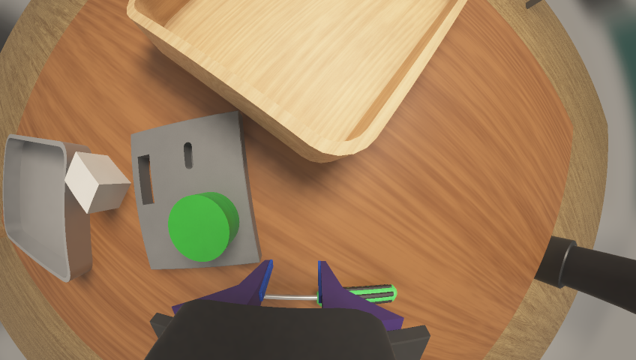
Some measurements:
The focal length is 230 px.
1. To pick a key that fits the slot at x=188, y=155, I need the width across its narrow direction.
0.006 m.
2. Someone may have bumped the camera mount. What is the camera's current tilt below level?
82°.
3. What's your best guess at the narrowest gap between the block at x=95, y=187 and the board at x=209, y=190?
0.014 m.
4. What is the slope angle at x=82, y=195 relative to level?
0°.
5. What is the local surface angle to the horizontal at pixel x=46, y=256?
90°.
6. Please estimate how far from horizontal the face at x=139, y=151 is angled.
0°.
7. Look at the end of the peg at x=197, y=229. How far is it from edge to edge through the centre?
0.038 m.
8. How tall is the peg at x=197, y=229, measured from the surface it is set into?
0.028 m.
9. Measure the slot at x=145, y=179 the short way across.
0.011 m.
